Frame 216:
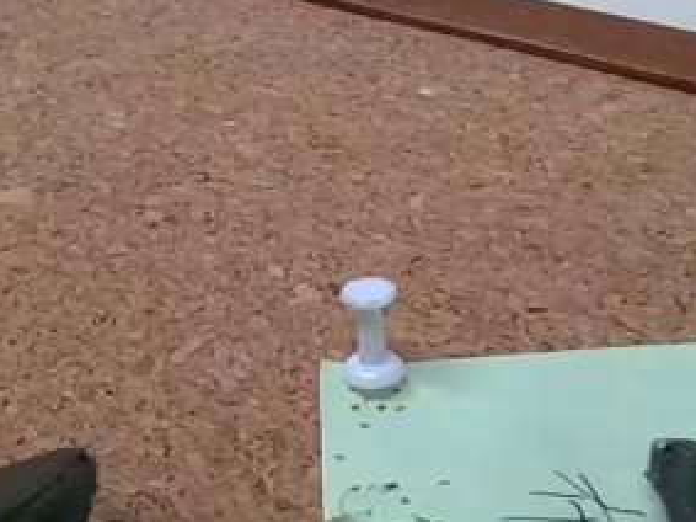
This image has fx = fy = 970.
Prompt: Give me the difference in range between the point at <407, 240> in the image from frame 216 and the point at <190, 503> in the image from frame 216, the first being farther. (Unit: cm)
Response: 3.7

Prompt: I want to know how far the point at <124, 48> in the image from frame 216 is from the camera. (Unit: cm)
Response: 19.3

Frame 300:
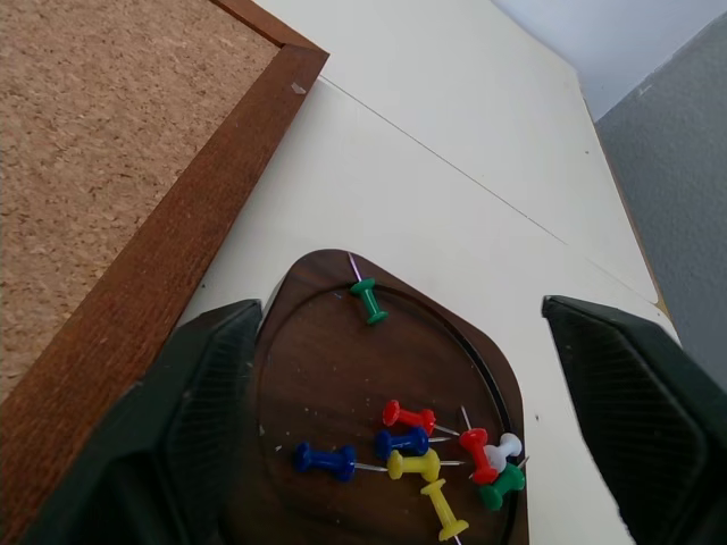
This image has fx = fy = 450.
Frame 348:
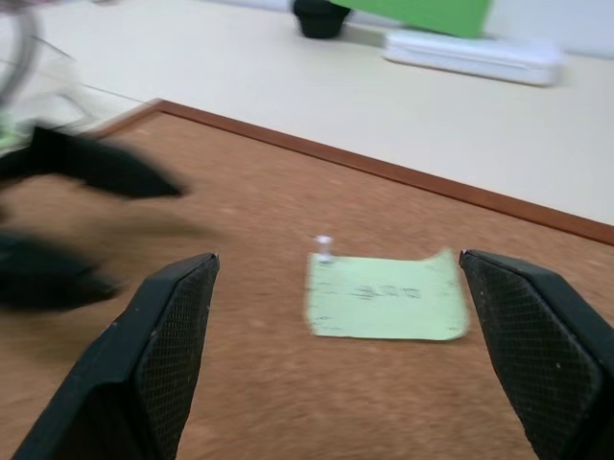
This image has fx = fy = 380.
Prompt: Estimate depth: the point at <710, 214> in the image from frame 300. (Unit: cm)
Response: 43.6

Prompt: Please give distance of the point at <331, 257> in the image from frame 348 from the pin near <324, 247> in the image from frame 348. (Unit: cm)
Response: 0.9

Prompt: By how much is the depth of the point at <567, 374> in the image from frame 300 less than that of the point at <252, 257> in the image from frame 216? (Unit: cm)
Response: 5.0

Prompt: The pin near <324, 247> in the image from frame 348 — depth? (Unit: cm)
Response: 19.3

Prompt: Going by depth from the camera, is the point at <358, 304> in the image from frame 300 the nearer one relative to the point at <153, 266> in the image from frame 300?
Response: No.

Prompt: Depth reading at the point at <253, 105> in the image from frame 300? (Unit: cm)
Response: 15.9

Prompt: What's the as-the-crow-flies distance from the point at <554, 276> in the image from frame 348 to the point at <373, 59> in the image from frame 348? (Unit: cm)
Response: 44.6

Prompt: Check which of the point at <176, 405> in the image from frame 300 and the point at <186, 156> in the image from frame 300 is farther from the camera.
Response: point at <186, 156> in the image from frame 300

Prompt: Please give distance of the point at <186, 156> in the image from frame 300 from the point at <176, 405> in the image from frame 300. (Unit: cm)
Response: 9.2

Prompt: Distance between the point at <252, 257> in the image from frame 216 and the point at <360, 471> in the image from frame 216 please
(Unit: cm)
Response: 4.3

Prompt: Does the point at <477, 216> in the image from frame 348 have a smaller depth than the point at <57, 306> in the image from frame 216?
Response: No.

